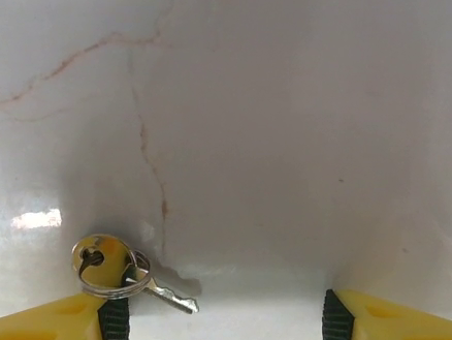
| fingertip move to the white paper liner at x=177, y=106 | Not in view |
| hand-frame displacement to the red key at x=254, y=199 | Can't see any red key |
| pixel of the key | x=155, y=288 |
